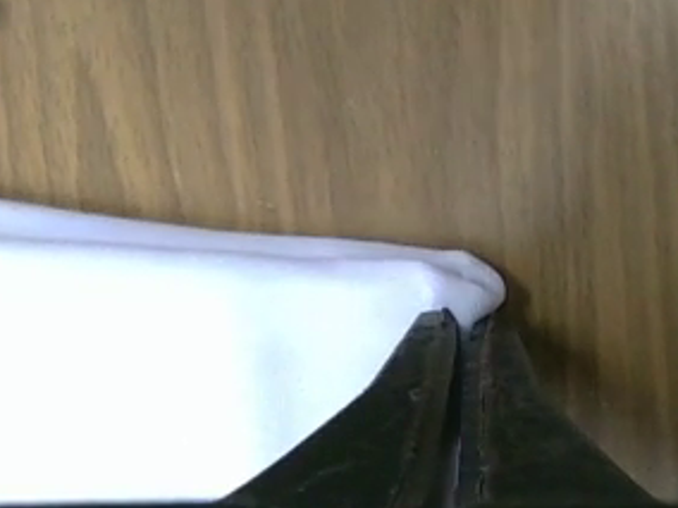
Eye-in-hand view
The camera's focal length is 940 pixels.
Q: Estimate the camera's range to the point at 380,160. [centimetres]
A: It's 15.8 centimeters away.
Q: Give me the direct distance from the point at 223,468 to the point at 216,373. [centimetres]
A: About 1.9 centimeters apart.
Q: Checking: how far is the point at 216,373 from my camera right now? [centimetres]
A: It's about 17.7 centimeters away.
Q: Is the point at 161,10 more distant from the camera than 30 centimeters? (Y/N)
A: N
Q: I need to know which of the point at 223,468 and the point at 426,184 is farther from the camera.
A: It would be the point at 223,468.
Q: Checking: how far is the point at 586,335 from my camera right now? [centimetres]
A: Maybe 14.6 centimeters.
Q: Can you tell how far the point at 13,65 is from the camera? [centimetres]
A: Estimated at 19.6 centimeters.
